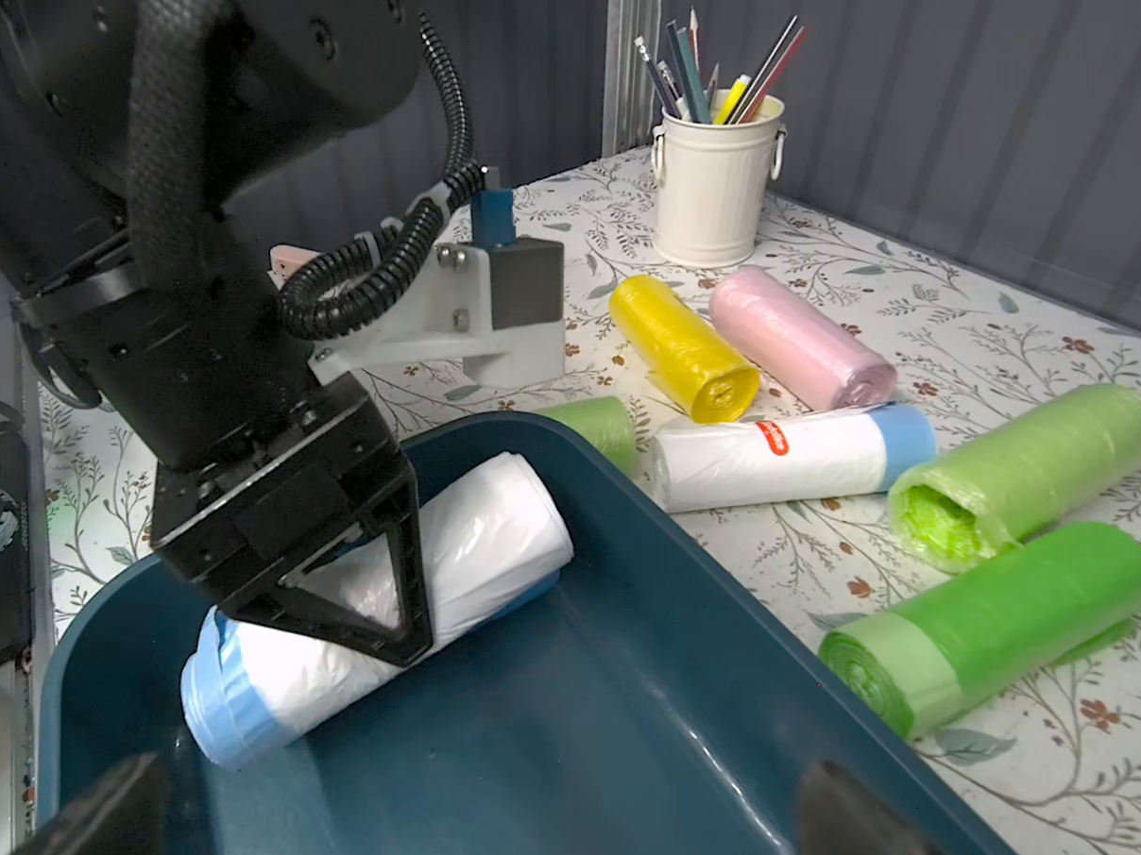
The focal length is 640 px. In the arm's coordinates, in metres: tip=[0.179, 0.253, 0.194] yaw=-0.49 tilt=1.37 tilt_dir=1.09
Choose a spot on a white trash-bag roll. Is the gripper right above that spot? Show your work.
White trash-bag roll: at (468, 535)
Spot straight below the gripper: below the picture
Error right in the picture ≈ -0.011 m
Error up in the picture ≈ 0.116 m
Picture right, in the arm's axes = (cos(yaw), sin(yaw)) = (cos(-0.49), sin(-0.49)) = (0.882, -0.471)
Picture up, in the arm's axes = (-sin(yaw), cos(yaw)) = (0.471, 0.882)
Move = error right × picture right + error up × picture up = -0.011 × (0.882, -0.471) + 0.116 × (0.471, 0.882) = (0.045, 0.107) m
New position = tip + move = (0.179, 0.253) + (0.045, 0.107) = (0.224, 0.360) m
Length of the move = √(0.045² + 0.107²) = 0.116 m
Lined up (within 0.02 m)? 0.116 ≥ 0.02, so no
